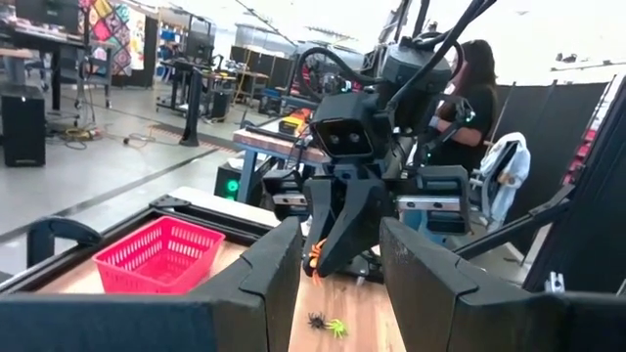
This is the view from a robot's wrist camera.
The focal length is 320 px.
less depth (pixel [448, 198] vs pixel [536, 274]) - pixel [448, 198]
less depth (pixel [305, 15] vs pixel [409, 63]) - pixel [409, 63]
less depth (pixel [316, 291] vs pixel [142, 165]) - pixel [316, 291]
dist pixel [448, 198] to pixel [305, 15] - 498.2 cm
camera-to-pixel [30, 103] distance - 246.0 cm
